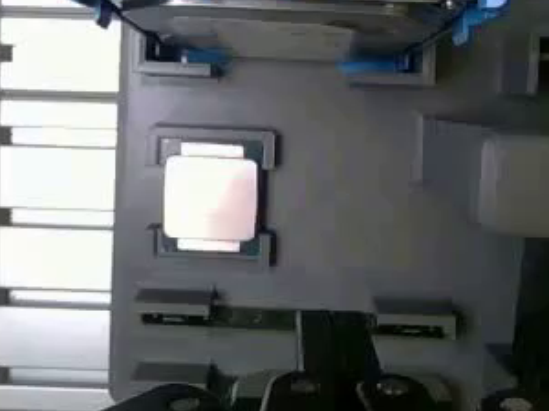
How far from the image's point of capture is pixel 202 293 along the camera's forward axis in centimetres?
34.3

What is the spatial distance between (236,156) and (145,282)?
77mm

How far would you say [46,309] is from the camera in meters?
0.360

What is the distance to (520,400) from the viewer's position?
0.108 m

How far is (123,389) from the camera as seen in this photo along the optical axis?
0.357m

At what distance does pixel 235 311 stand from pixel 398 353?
0.261 feet

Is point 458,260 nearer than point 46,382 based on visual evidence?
Yes

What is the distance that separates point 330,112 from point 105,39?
11.3cm

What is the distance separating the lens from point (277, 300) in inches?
13.69

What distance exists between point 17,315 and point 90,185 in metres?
0.075

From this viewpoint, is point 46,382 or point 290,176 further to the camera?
point 46,382

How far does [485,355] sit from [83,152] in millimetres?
215

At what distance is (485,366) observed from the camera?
344mm

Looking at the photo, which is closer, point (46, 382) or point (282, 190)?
point (282, 190)

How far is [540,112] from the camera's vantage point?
32.8cm

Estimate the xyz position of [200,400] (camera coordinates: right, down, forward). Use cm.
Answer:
(-1.1, 2.8, 10.7)

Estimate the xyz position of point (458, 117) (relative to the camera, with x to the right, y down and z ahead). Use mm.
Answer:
(86, -41, 334)

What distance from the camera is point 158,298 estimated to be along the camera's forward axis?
332 millimetres

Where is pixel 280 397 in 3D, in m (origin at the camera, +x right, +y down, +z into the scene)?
(0.001, 0.028, 0.110)

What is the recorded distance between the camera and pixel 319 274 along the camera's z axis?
0.346 meters

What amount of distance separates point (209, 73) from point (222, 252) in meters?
0.085
